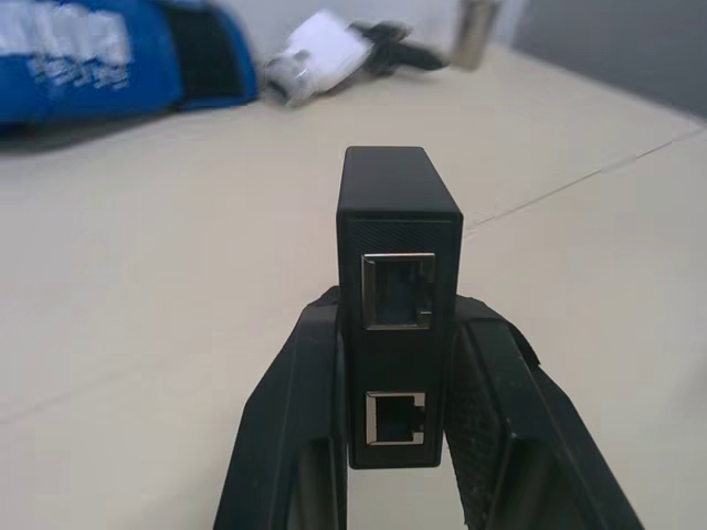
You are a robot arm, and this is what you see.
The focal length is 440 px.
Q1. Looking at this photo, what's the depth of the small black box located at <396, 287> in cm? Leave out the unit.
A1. 7.2

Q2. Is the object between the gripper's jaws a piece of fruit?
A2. No, it is not.

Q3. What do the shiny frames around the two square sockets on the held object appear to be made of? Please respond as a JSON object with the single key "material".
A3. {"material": "metal"}

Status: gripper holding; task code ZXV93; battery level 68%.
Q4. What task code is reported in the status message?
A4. ZXV93

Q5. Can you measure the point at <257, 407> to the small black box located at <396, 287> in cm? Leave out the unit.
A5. 2.9

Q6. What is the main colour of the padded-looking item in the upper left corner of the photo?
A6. Blue

